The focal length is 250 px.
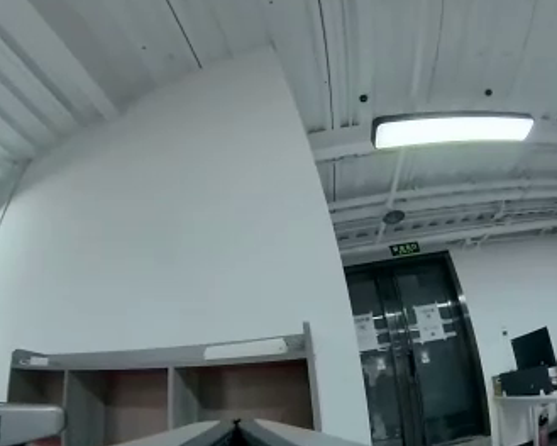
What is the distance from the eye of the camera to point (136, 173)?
3.170 feet

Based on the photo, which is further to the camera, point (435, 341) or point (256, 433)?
point (435, 341)

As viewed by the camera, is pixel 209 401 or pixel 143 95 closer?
pixel 209 401

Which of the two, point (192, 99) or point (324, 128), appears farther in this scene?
point (324, 128)

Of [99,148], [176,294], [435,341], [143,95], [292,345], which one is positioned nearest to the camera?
[292,345]

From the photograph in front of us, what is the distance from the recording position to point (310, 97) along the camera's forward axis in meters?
1.820

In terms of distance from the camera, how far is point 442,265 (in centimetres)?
338.6

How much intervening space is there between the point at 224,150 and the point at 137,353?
0.717m

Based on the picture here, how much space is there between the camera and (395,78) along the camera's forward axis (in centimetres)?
173.9

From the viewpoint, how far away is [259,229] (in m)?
0.680

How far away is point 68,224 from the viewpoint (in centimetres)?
90.5

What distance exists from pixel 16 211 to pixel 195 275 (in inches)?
61.50

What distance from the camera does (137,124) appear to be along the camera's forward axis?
123.3cm

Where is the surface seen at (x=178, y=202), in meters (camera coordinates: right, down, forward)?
(-0.318, -0.075, 0.805)

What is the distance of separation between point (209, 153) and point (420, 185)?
241.5 centimetres

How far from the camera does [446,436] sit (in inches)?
82.73

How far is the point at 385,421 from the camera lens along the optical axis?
2333mm

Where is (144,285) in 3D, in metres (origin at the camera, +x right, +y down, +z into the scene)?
(-0.376, 0.163, 0.643)

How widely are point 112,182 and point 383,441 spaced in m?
3.498

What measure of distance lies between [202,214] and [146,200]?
262 mm

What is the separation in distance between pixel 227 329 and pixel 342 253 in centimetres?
284.2

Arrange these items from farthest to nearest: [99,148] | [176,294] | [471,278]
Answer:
[471,278]
[99,148]
[176,294]

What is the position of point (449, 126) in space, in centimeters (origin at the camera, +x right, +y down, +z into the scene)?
(102.6, -62.2, 147.2)
